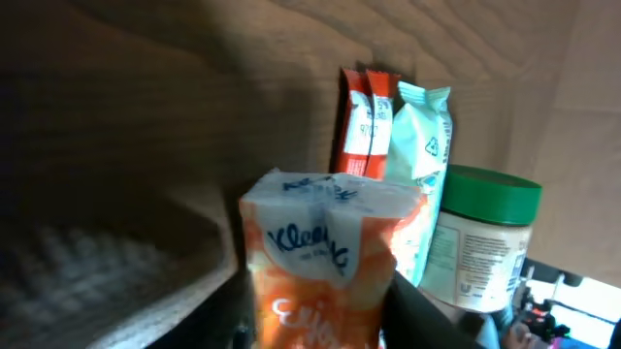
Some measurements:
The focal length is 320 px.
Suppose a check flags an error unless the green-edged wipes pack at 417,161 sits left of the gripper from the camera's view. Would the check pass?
no
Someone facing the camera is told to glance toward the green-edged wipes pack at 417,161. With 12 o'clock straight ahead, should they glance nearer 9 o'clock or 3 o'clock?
9 o'clock
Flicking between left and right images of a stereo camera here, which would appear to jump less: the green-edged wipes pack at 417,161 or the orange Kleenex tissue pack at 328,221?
the green-edged wipes pack
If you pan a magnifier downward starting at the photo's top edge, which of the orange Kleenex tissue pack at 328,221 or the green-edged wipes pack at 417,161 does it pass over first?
the green-edged wipes pack
